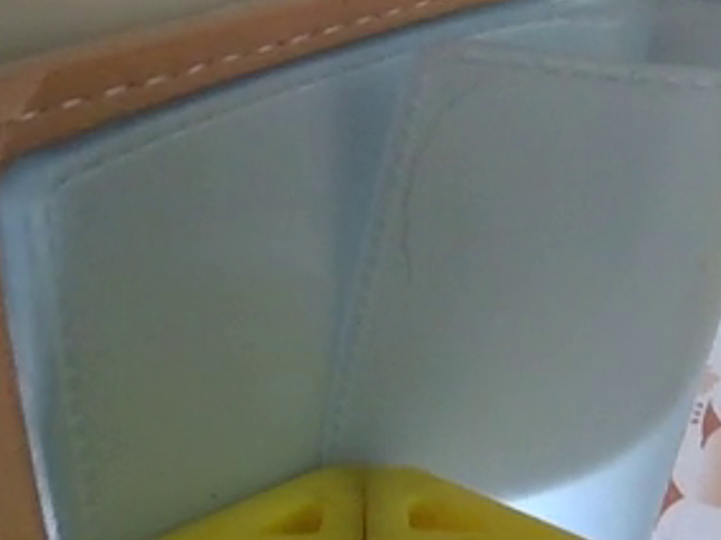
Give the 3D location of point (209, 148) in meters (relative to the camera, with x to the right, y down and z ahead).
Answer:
(-0.010, -0.008, 0.064)

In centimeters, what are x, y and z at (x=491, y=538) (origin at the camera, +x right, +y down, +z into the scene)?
(1.0, 2.0, 7.9)

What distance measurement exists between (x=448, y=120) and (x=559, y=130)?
0.036ft

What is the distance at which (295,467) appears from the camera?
8.7 cm

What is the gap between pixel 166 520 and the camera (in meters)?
0.079

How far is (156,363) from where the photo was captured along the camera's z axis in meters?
0.069

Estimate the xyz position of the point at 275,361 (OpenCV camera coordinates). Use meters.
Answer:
(-0.006, 0.007, 0.078)

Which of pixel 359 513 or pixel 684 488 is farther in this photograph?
pixel 684 488

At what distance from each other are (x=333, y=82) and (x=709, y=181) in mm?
41

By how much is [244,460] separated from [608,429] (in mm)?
41

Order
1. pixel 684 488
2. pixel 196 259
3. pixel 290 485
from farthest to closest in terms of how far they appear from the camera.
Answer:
pixel 684 488
pixel 290 485
pixel 196 259

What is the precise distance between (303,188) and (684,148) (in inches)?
1.46

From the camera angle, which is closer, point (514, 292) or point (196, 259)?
point (196, 259)

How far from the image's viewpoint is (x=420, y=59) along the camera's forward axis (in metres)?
0.073

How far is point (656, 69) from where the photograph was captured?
8.3 centimetres

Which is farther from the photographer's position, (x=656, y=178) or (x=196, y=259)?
(x=656, y=178)

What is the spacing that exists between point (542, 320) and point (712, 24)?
0.100ft

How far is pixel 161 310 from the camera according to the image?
6.7 cm

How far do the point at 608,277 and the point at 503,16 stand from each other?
28 millimetres

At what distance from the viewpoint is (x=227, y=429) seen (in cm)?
7.8

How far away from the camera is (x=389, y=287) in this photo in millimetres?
81

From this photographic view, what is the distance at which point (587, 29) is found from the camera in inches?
3.21

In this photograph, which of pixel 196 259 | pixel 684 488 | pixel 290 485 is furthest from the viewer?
pixel 684 488
